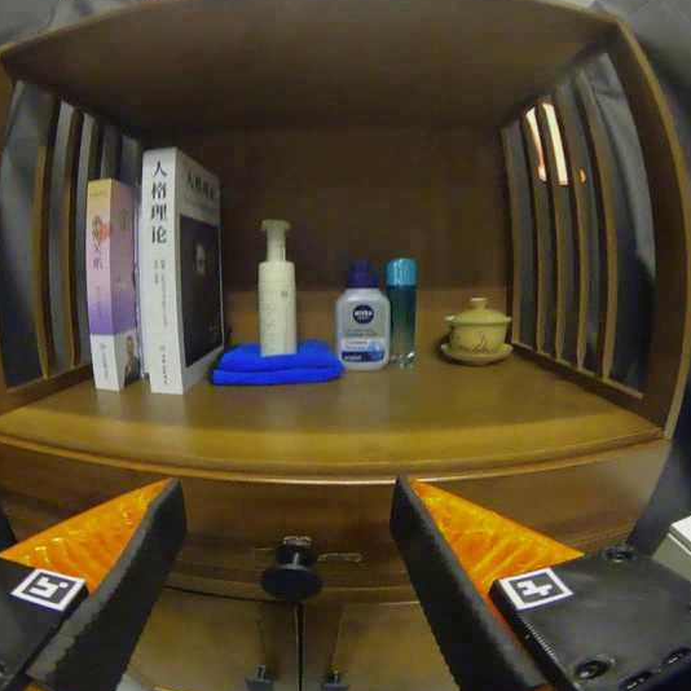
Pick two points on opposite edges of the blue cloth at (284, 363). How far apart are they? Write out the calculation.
Actual span: about 12.6 cm
Edge pixels: (217, 367), (338, 360)
Span in the image = sqrt((338 - 217)^2 + (367 - 360)^2) = 121 px
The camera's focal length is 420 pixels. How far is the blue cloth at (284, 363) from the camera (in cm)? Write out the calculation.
Distance = focal length * actual span / span in the image = 420 * 12.6 / 121 = 43.7 cm
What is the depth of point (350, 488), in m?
0.232
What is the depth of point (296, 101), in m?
0.453
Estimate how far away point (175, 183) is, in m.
0.381
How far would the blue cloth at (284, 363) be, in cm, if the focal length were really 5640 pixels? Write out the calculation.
Distance = focal length * actual span / span in the image = 5640 * 12.6 / 121 = 587.3 cm
